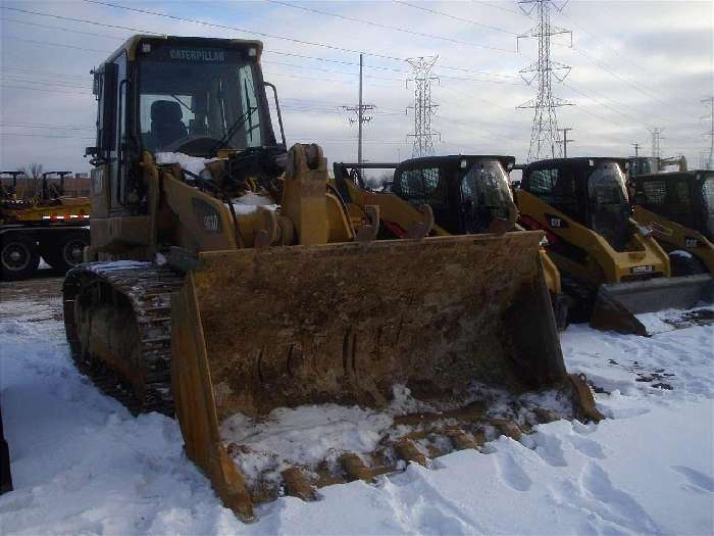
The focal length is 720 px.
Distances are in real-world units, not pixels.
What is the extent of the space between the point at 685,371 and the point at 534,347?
2.05 m

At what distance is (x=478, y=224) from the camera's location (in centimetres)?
852

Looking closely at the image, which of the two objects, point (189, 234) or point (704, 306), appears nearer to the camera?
point (189, 234)

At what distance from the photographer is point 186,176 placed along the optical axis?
17.3 ft

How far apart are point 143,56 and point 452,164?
4.30 meters

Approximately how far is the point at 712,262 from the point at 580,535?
8085mm

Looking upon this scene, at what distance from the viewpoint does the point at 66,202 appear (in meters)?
16.0

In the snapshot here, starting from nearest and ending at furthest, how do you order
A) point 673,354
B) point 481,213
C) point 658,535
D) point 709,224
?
point 658,535, point 673,354, point 481,213, point 709,224

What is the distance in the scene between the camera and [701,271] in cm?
1007

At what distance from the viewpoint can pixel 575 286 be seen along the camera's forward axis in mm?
8617

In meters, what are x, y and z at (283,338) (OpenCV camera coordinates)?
(-0.48, 0.45, 4.64)

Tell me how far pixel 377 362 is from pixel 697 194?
303 inches

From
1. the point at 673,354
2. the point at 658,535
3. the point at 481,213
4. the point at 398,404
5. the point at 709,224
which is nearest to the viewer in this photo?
the point at 658,535

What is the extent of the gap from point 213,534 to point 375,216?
1.99m

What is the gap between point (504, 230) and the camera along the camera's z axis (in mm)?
4930

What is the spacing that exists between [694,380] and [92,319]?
16.5 ft

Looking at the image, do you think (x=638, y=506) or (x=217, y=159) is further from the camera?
(x=217, y=159)

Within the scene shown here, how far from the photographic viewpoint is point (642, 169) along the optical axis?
1705cm

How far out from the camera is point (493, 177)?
8617mm

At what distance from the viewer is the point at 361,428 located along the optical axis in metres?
4.35

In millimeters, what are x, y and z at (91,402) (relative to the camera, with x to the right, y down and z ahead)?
(-1942, 984, 5250)

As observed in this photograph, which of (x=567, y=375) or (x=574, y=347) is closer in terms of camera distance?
(x=567, y=375)

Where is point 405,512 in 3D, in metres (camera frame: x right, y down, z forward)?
(0.23, 1.17, 3.44)
